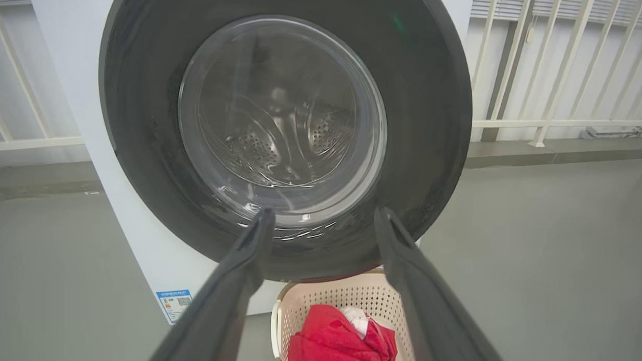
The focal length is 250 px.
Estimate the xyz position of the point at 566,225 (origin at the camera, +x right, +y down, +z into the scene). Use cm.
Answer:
(104.4, 18.7, 100.6)

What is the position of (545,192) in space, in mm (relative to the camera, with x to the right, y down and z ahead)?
(1150, 62, 1231)

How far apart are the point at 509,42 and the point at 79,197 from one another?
6.651ft

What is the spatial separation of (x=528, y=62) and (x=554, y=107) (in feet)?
0.980

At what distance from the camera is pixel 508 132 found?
1405 mm

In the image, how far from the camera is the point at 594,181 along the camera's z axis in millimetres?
1374

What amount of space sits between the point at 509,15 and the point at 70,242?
1957 mm

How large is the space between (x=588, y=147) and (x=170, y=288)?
2087mm

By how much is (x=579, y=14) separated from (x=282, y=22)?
1.614 m

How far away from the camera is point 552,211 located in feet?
3.589

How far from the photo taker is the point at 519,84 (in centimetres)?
129.1

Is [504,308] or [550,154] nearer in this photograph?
[504,308]

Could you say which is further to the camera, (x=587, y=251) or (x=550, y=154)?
(x=550, y=154)

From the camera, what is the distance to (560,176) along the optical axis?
1.389 meters

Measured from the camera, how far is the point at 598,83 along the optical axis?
1.263m

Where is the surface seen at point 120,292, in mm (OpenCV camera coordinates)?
(-501, 280, 606)

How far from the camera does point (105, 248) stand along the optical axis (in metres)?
0.728

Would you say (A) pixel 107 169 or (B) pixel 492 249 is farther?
(B) pixel 492 249

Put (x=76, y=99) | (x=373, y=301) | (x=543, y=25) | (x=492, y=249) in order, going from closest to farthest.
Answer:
(x=76, y=99), (x=373, y=301), (x=492, y=249), (x=543, y=25)

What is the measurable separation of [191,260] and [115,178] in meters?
0.193

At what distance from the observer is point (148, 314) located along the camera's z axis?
22.14 inches

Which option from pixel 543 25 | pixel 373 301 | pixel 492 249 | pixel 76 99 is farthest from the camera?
pixel 543 25

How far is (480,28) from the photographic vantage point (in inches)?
46.07
